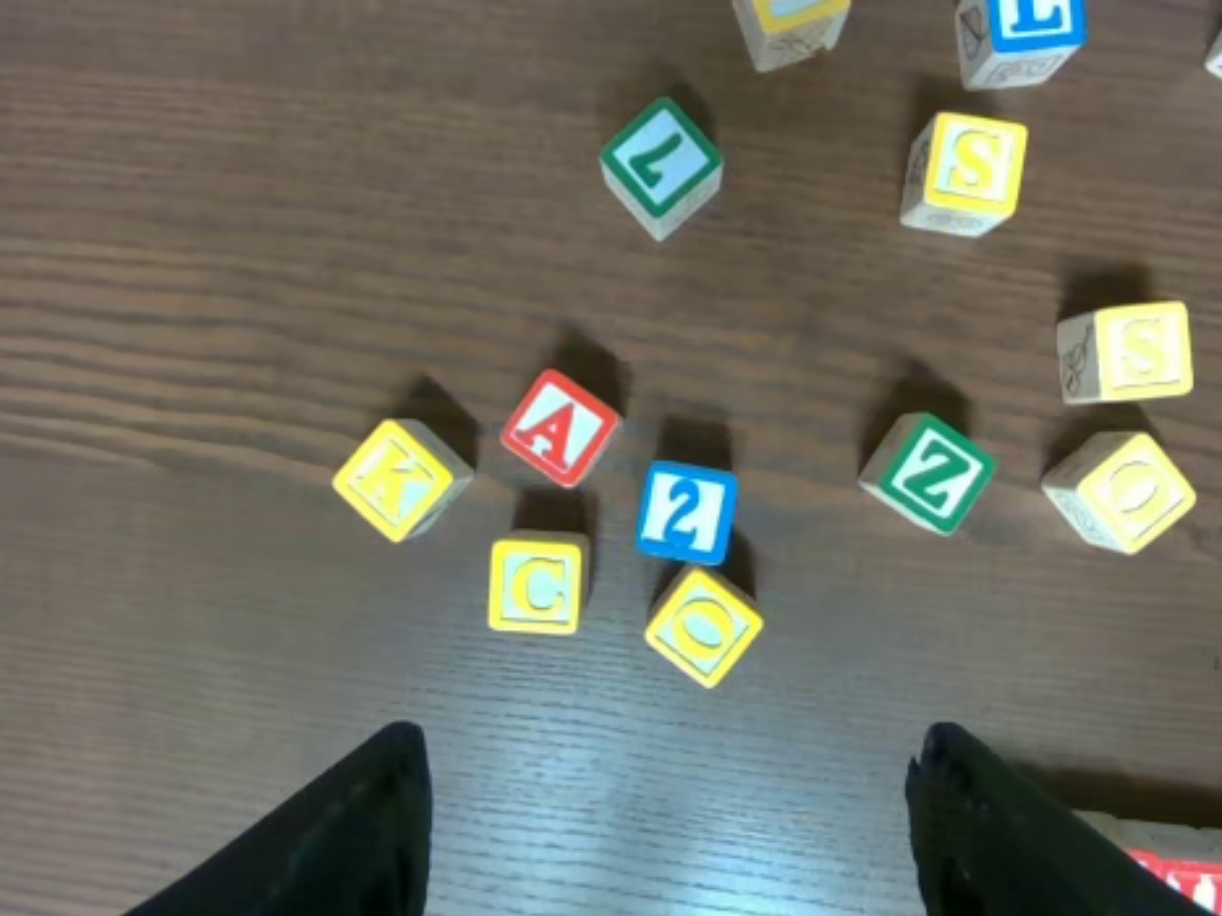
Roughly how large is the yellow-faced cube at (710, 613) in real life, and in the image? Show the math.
True size: about 3.2 cm
Endpoints: (673, 664), (731, 586)
Size in pixels = sqrt((731 - 673)^2 + (664 - 586)^2) = 97 px
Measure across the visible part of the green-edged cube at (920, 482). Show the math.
True size: about 3.1 cm
Endpoints: (900, 513), (954, 433)
Size in pixels = sqrt((954 - 900)^2 + (513 - 433)^2) = 97 px
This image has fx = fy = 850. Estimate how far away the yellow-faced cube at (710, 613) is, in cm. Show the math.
Depth = focal length * true size / size in pixels = 850 * 3.2 / 97 = 28.0 cm
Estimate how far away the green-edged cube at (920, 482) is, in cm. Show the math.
Depth = focal length * true size / size in pixels = 850 * 3.1 / 97 = 27.2 cm
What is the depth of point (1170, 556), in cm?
30.6
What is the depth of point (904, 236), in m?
0.30
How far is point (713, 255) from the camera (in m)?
0.30
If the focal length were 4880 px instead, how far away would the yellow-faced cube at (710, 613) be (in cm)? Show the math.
Depth = focal length * true size / size in pixels = 4880 * 3.2 / 97 = 161.0 cm
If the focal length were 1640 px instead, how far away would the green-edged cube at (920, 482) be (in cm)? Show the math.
Depth = focal length * true size / size in pixels = 1640 * 3.1 / 97 = 52.4 cm
